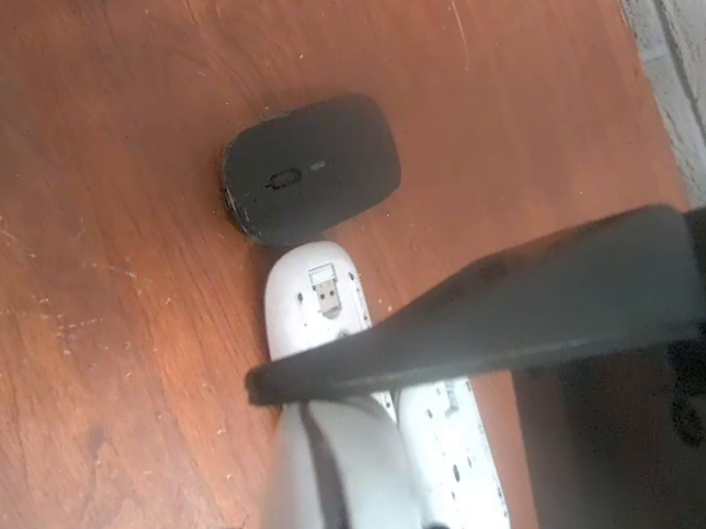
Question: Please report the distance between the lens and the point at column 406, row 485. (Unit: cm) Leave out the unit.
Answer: 8.5

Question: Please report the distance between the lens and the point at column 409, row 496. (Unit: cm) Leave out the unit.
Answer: 8.5

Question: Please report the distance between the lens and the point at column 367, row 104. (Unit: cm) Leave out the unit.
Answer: 33.7

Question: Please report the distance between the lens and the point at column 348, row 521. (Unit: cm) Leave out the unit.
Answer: 7.9

